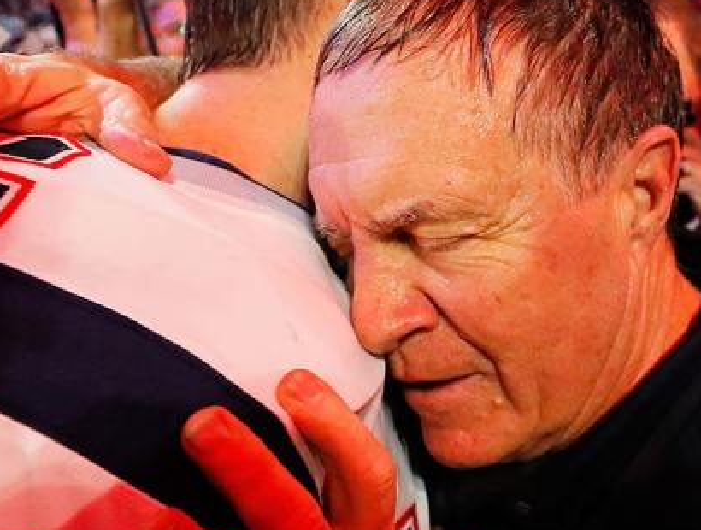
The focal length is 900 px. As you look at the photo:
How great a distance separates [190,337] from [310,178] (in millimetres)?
351

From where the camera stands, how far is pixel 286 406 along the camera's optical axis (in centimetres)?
90

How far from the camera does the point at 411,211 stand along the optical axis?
1080 mm

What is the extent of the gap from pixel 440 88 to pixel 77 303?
0.48 meters

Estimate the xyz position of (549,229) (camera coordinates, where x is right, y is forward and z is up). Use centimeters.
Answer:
(25, 111, 5)

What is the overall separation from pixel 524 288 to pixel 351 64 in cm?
36

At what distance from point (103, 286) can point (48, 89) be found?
0.50m

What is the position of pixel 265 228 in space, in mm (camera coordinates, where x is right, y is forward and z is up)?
(-98, 1081, 47)

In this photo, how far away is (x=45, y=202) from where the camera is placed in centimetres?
91

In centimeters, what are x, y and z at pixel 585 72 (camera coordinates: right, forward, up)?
(30, 112, 25)

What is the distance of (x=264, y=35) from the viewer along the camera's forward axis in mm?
1327

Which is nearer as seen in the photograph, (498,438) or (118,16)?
(498,438)

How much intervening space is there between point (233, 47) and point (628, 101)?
0.59m

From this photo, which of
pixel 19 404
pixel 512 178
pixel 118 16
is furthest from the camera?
pixel 118 16

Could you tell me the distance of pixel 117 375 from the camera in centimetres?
85

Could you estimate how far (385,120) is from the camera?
3.53 feet

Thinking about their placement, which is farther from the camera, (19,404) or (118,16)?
(118,16)

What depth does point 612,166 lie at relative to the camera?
3.78 ft

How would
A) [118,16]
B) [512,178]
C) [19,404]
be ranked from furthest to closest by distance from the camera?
[118,16]
[512,178]
[19,404]

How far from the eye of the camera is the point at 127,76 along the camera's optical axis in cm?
185

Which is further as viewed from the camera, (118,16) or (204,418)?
(118,16)

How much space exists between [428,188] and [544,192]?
5.9 inches

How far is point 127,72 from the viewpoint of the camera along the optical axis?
1.88m
